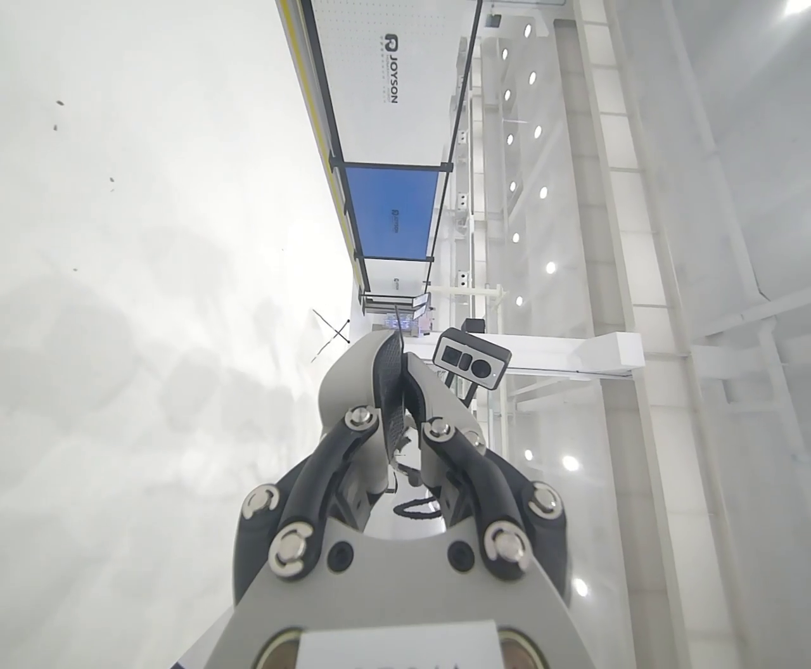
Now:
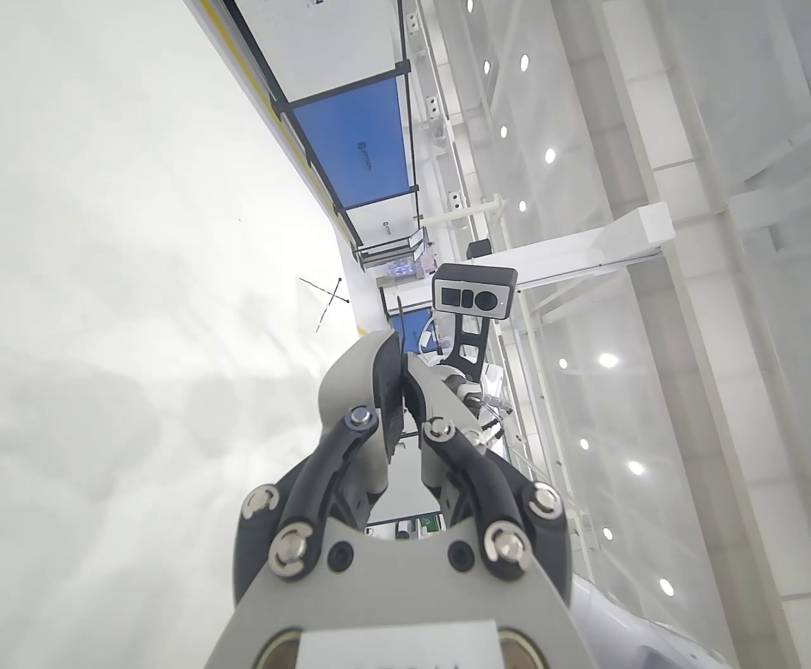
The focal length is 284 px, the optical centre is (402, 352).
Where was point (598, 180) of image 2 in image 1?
[587, 299]
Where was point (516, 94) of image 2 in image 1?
[532, 212]
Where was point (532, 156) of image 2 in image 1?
[535, 264]
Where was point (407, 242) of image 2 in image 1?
[411, 301]
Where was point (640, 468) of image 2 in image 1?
[585, 589]
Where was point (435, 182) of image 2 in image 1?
[449, 259]
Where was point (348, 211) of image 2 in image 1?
[366, 260]
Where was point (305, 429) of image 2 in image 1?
[268, 446]
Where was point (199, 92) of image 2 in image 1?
[286, 140]
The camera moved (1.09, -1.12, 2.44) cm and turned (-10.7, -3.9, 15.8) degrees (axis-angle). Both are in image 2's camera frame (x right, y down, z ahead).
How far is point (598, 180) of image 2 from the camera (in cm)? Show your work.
Match in image 1: (587, 299)
Lens distortion: small
With the camera's turn undone = (587, 299) rotated by (10.7, 3.9, -15.8) degrees = (599, 179)
Disparity in x = 599 − 598 = 1 px, too small to triangulate
Estimated depth ≈ 354.3 cm
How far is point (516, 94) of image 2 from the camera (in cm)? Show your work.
Match in image 1: (532, 212)
Lens distortion: small
With the camera's turn undone = (532, 212) rotated by (10.7, 3.9, -15.8) degrees = (517, 92)
Disparity in y = 92 − 94 = -2 px, too small to triangulate
Estimated depth ≈ 435.5 cm
